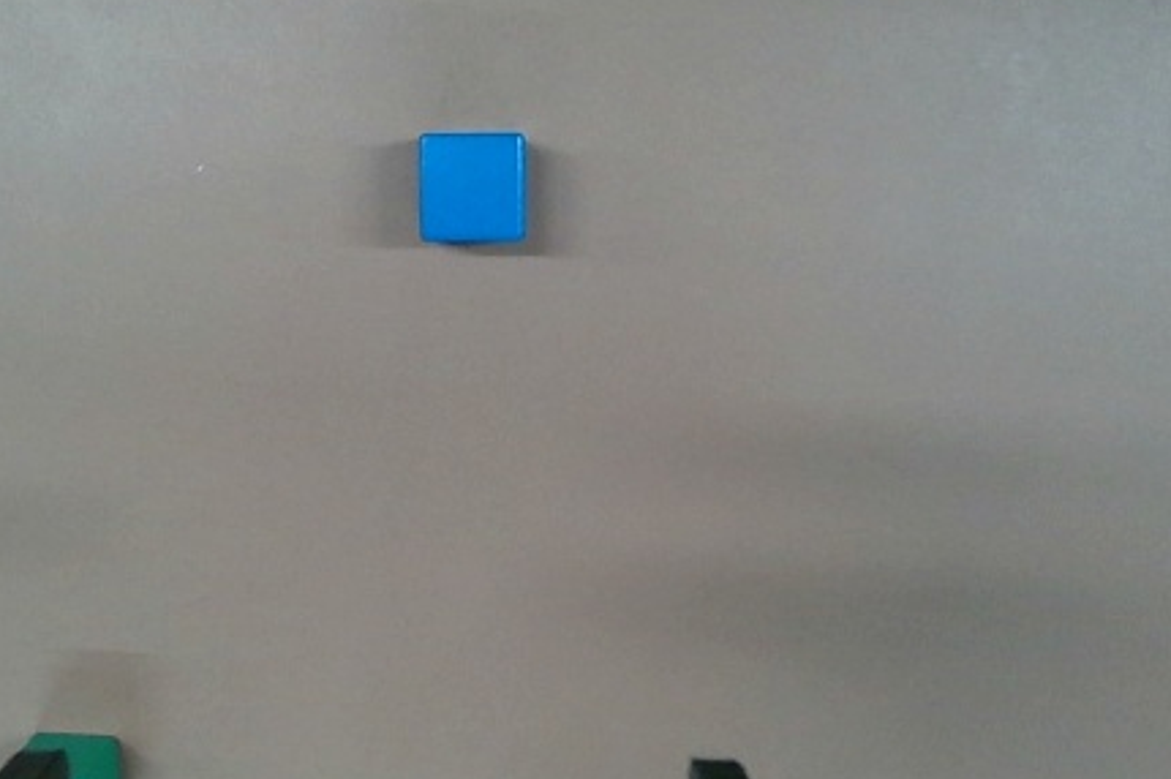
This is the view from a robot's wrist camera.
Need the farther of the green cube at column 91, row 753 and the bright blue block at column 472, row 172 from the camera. the green cube
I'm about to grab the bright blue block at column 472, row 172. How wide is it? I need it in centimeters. 4.9 centimeters
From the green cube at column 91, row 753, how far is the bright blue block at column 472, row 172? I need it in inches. 15.0 inches
